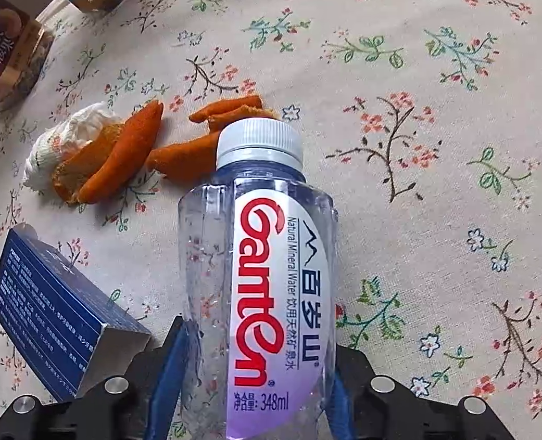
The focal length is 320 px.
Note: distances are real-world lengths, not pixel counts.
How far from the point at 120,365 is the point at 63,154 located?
128mm

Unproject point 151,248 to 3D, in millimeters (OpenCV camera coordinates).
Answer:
(-62, 14, 158)

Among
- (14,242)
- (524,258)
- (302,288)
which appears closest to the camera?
(302,288)

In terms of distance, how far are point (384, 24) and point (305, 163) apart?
100 millimetres

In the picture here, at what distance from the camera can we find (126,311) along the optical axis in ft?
0.502

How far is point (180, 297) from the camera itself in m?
0.146

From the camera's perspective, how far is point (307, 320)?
0.274 feet

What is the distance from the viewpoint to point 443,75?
0.135 meters

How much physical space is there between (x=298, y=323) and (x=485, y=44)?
7.11 inches

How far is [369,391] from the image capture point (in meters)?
0.074

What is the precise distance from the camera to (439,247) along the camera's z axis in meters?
0.119

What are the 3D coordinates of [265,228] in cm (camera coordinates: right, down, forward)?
(-0.1, 0.2, 8.6)

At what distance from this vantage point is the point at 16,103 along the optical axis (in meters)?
0.252

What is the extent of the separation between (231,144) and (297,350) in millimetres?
68

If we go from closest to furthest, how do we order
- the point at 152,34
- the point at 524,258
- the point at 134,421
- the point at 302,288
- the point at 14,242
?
the point at 134,421, the point at 302,288, the point at 524,258, the point at 14,242, the point at 152,34

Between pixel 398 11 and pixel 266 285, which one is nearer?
pixel 266 285

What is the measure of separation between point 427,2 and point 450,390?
0.210m

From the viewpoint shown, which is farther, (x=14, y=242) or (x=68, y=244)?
(x=68, y=244)

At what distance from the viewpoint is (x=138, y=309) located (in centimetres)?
15.1

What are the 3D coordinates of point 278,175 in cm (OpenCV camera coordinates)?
(0.3, -1.5, 10.4)

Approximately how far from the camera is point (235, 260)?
8.5cm

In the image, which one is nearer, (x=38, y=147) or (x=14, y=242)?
(x=14, y=242)
